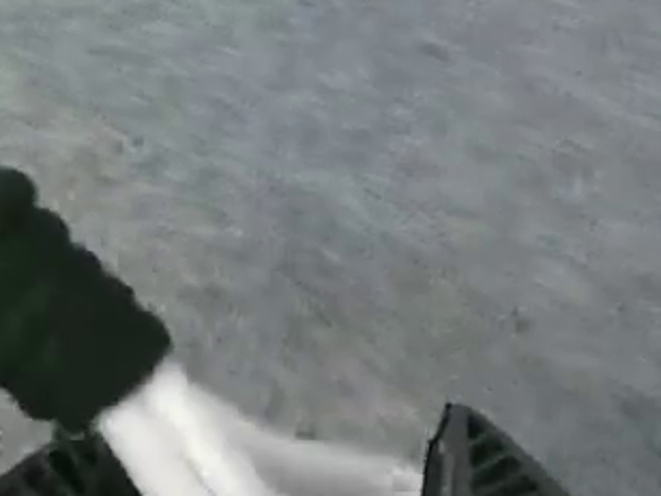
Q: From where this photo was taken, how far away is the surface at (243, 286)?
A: approximately 0.325 m
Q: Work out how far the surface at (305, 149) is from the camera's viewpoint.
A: approximately 0.359 m
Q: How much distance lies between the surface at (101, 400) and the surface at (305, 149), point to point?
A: approximately 0.255 m
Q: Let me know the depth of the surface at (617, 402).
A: approximately 0.307 m
